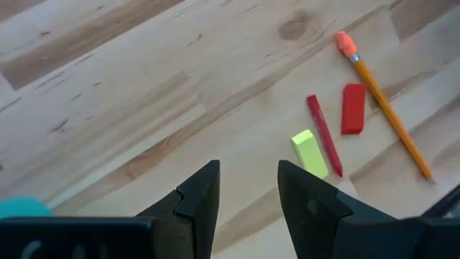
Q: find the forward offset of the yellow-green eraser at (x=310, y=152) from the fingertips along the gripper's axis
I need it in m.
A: 0.106
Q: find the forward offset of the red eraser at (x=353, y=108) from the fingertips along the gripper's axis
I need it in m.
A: 0.126
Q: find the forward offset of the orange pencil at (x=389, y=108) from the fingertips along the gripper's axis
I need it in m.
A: 0.134
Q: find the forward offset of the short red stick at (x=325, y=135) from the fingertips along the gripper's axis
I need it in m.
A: 0.114
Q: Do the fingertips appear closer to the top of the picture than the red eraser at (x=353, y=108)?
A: no
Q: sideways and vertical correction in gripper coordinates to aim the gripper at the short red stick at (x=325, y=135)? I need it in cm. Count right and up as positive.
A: [8.0, -2.5]
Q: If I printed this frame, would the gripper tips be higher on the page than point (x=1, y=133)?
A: no
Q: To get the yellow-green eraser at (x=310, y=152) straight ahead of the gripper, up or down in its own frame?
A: down
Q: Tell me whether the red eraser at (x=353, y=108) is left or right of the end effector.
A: right
